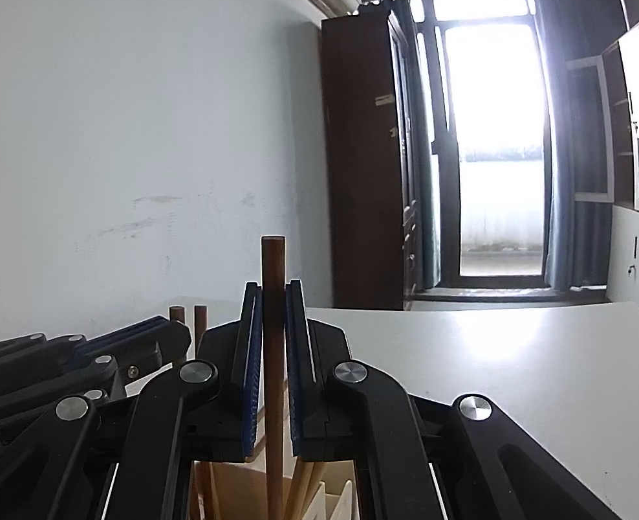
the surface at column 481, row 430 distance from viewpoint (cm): 7
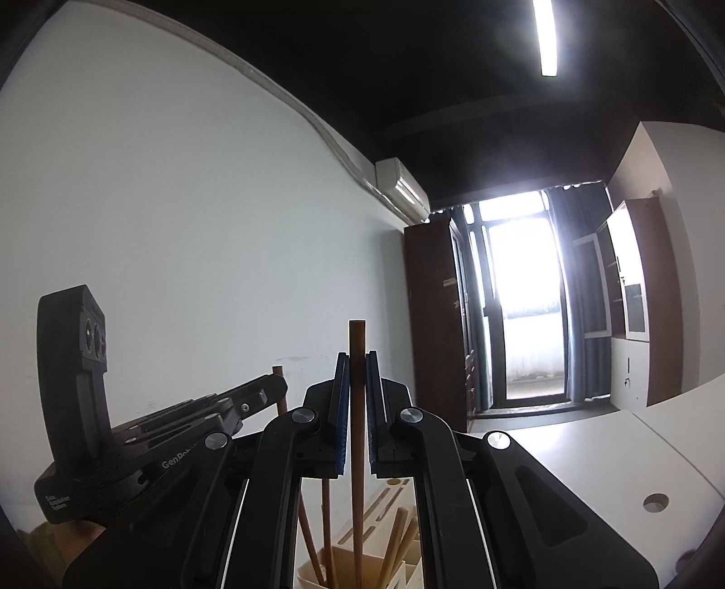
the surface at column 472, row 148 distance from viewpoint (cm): 232
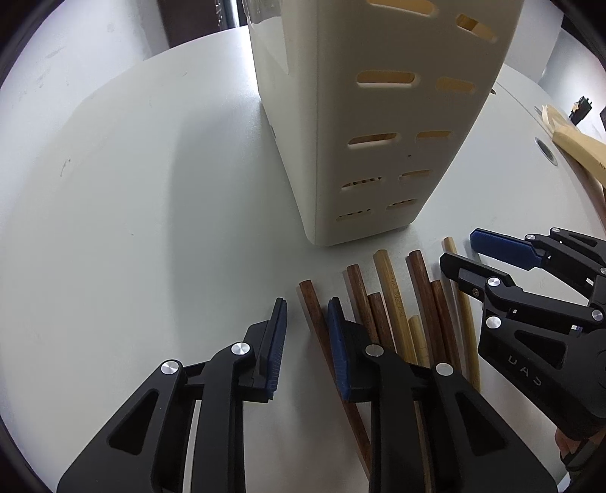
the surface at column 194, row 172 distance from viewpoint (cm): 18
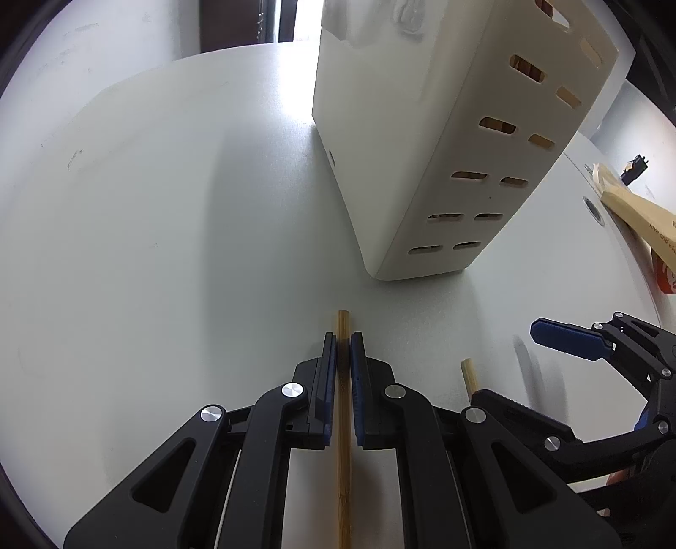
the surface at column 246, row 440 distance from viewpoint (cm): 6
